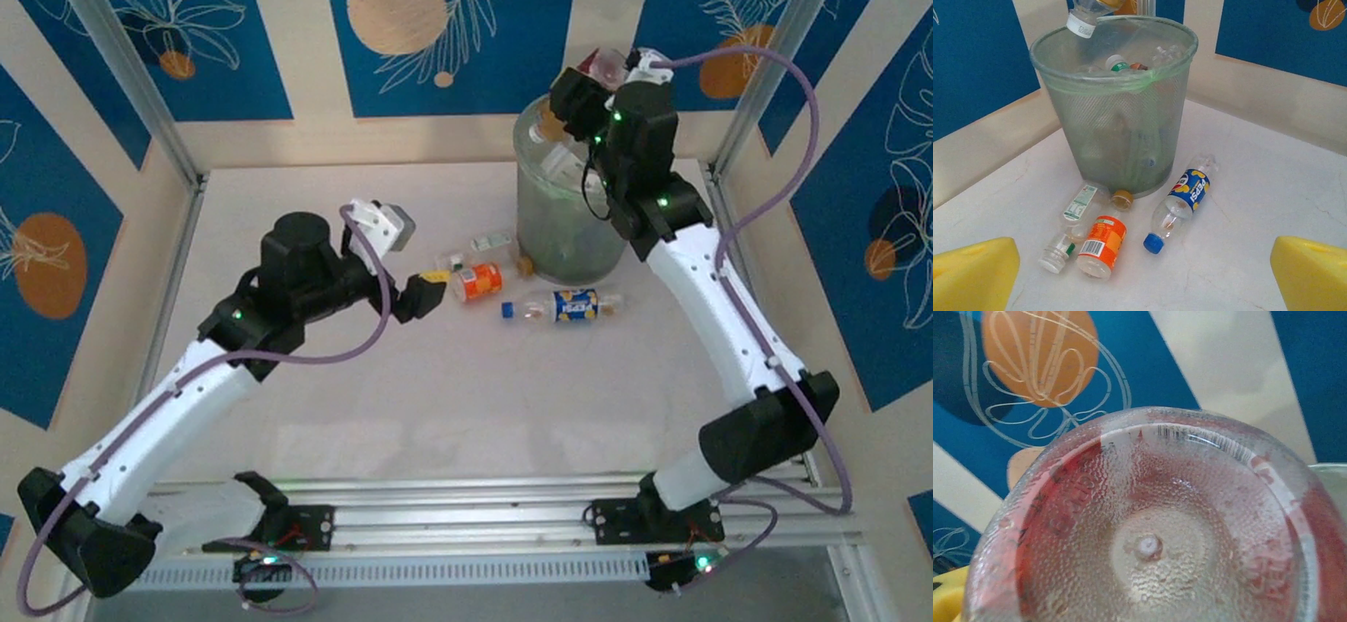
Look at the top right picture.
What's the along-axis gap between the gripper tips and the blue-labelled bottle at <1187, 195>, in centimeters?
30.7

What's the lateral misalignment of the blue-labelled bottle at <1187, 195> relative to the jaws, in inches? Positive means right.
3.1

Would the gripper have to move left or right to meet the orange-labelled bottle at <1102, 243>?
left

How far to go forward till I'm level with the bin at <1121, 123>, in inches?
11.2

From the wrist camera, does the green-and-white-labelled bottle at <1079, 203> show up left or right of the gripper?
left

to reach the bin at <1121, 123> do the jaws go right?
No.

